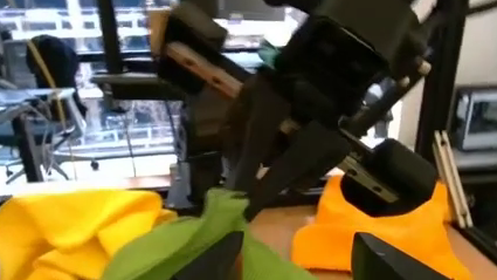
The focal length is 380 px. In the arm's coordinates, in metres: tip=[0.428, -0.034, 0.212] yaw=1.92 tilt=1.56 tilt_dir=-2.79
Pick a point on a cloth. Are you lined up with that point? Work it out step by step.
Cloth: at (54, 236)
Going straight down, the gripper lands: below the picture
Gap right in the picture ≈ -0.269 m
Gap up in the picture ≈ 0.302 m
Picture right, in the arm's axes = (cos(yaw), sin(yaw)) = (cos(1.92), sin(1.92)) = (-0.342, 0.940)
Picture up, in the arm's axes = (-sin(yaw), cos(yaw)) = (-0.940, -0.342)
Move = gap right × picture right + gap up × picture up = -0.269 × (-0.342, 0.940) + 0.302 × (-0.940, -0.342) = (-0.192, -0.356) m
Target = tip + move = (0.428, -0.034) + (-0.192, -0.356) = (0.236, -0.390) m
Length of the move = √((-0.192)² + (-0.356)²) = 0.404 m
Lined up (within 0.02 m)? 0.404 ≥ 0.02, so no
